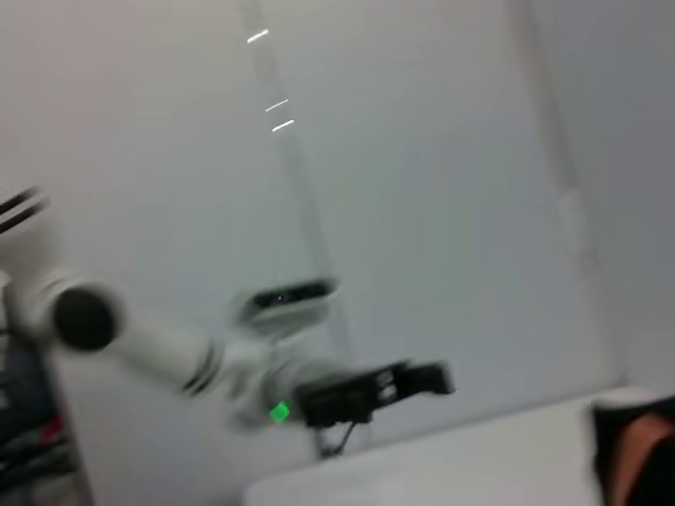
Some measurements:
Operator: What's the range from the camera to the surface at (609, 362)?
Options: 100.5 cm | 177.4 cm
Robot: 100.5 cm
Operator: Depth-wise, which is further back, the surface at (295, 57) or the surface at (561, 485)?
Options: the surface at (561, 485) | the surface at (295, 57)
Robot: the surface at (295, 57)
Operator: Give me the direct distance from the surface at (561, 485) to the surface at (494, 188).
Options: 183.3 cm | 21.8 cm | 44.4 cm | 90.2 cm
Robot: 44.4 cm
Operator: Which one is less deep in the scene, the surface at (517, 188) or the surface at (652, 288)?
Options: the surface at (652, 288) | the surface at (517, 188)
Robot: the surface at (652, 288)
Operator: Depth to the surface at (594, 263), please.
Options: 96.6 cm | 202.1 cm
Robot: 96.6 cm
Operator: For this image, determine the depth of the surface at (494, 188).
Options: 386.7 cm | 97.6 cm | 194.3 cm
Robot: 97.6 cm
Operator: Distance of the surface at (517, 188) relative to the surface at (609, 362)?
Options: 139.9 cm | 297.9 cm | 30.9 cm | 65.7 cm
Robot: 30.9 cm
